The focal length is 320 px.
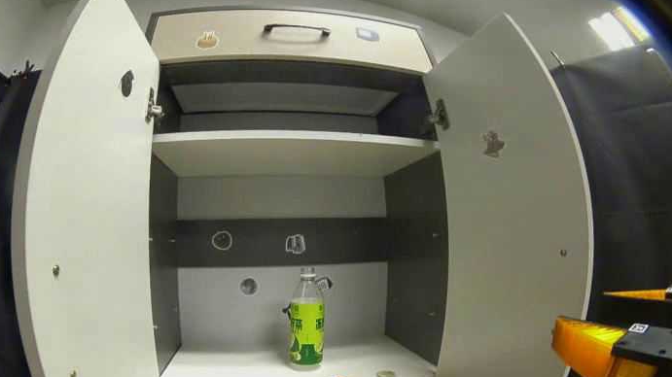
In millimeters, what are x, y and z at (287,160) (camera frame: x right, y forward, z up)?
(-96, 621, 64)

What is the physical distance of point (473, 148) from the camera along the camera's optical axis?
0.451 meters

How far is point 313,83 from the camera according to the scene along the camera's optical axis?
59.9 centimetres

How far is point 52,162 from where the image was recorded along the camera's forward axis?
0.164 meters

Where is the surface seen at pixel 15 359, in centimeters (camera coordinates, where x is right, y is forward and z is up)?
(-97.2, 41.8, -58.1)

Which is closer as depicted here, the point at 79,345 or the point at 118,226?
the point at 79,345

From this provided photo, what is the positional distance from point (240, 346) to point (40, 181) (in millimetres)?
629

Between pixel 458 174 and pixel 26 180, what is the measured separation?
543mm

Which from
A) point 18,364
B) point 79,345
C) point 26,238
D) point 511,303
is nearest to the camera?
point 26,238

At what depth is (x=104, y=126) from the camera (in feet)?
0.839

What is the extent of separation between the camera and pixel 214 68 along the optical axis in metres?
0.497

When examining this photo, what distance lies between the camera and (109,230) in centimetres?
25.8

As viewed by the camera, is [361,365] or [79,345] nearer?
[79,345]

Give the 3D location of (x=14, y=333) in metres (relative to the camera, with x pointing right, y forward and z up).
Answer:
(-0.965, 0.456, -0.476)

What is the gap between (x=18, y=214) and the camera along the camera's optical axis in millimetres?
126

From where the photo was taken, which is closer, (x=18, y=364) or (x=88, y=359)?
(x=88, y=359)

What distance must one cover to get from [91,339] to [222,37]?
55.9 centimetres

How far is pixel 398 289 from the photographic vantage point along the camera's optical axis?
2.245 feet

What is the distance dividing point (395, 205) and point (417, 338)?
345 mm

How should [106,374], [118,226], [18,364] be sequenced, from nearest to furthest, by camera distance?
[106,374] < [118,226] < [18,364]

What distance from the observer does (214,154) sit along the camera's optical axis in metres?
0.531

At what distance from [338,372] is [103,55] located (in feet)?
2.185

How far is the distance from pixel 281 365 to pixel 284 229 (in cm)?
34.5
